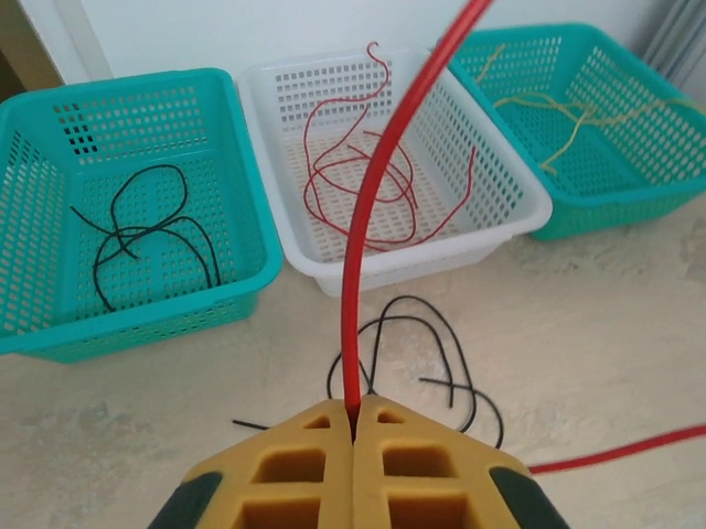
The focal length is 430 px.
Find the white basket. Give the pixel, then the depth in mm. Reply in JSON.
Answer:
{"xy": [419, 259], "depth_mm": 373}

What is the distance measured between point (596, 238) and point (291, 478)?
0.560 meters

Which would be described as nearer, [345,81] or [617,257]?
[617,257]

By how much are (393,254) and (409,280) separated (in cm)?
12.1

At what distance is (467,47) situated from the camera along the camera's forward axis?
61.8 centimetres

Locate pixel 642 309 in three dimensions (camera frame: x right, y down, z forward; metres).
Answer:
(0.325, 0.052, 0.470)

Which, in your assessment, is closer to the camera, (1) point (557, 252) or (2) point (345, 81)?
(1) point (557, 252)

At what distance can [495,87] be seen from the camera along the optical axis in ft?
2.211

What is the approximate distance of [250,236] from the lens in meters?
0.438

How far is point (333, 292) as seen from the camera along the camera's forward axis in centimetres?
44.6

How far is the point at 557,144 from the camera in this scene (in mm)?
632

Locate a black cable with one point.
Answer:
[463,369]

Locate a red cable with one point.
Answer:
[353,287]

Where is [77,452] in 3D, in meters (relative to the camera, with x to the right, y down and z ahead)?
(-0.234, 0.165, 0.367)

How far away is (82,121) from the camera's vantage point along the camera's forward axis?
533mm

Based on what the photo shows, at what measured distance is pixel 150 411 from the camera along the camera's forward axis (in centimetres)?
39.0

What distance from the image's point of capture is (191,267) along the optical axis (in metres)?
0.481

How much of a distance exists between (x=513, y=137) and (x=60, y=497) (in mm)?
549

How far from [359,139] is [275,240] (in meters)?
0.298
